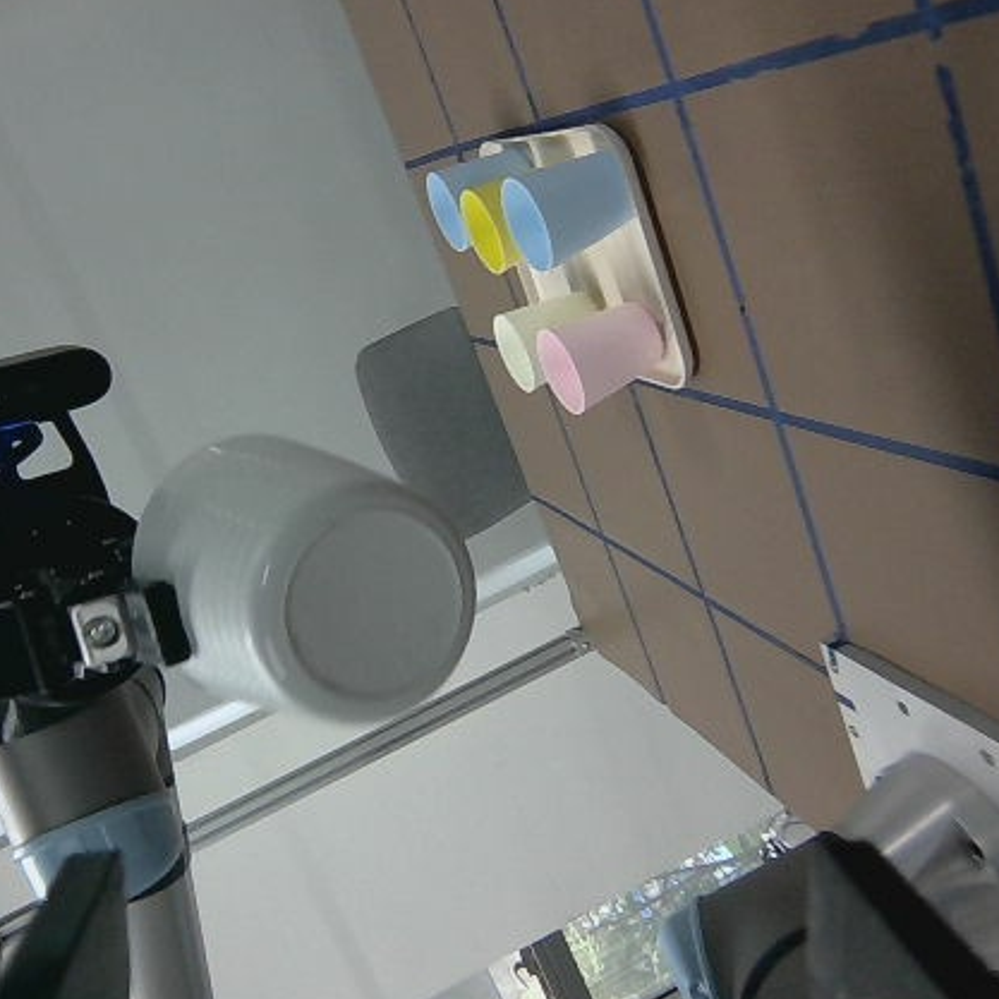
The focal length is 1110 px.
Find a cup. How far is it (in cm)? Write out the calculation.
Location: (595, 355)
Edge pixels: (549, 380), (653, 316)
Size in pixels = √((653 − 549)² + (380 − 316)²) = 122 px
Actual size ≈ 9.8 cm
Distance from the camera = focal length × actual size ÷ size in pixels = 1110 × 9.8 ÷ 122 = 89.2 cm
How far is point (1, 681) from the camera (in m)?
0.308
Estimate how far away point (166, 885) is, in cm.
55.3
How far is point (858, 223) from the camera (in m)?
0.602
